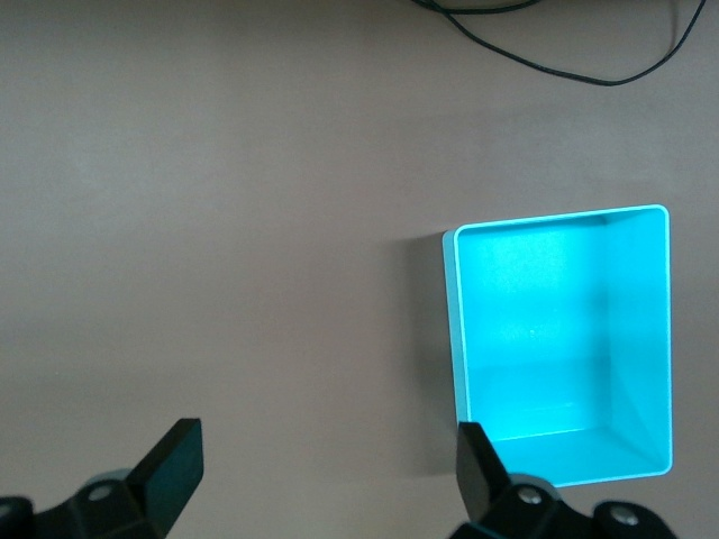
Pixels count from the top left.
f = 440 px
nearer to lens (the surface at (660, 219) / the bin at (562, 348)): The surface at (660, 219).
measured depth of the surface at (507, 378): 596 mm.
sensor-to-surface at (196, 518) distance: 600 mm.
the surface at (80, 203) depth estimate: 542 mm.
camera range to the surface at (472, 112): 552 mm.
